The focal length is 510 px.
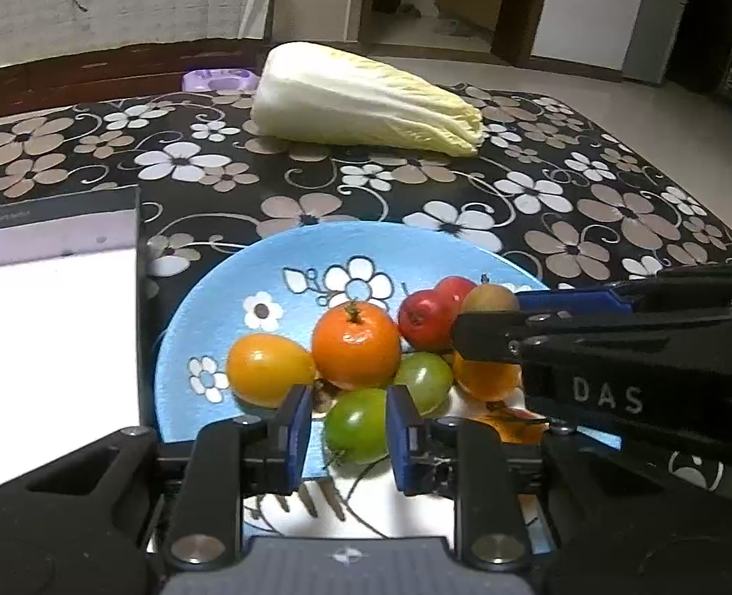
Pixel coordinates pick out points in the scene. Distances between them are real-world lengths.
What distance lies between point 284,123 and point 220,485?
368 millimetres

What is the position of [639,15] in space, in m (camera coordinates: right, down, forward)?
(1.738, -1.736, 2.486)

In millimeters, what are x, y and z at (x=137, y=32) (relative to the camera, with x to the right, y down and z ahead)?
(-755, -874, 1393)

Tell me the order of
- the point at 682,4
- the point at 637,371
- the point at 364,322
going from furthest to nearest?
the point at 682,4
the point at 364,322
the point at 637,371

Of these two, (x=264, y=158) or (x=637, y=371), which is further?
(x=264, y=158)

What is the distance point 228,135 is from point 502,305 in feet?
1.09

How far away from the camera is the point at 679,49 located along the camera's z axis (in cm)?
297.9

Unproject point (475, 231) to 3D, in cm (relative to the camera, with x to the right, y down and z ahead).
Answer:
(8.0, -4.8, 36.3)

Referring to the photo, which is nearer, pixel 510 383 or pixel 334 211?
pixel 510 383

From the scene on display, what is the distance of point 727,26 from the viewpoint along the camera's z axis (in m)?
2.81

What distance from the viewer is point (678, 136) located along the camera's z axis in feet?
7.29

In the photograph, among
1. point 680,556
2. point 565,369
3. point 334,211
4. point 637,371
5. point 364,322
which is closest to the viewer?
point 680,556

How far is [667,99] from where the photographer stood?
109.40 inches

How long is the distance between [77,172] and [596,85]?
298.3cm

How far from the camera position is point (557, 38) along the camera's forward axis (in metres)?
2.44

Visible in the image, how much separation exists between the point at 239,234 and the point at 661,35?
3552mm

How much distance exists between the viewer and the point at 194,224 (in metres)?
0.32

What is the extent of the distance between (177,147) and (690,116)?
3292 millimetres

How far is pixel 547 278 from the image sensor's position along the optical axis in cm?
33.4

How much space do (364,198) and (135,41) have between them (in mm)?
1506

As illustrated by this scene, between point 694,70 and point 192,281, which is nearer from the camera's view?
point 192,281

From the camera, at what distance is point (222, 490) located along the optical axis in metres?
0.07

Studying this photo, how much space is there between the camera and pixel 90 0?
1.25 meters
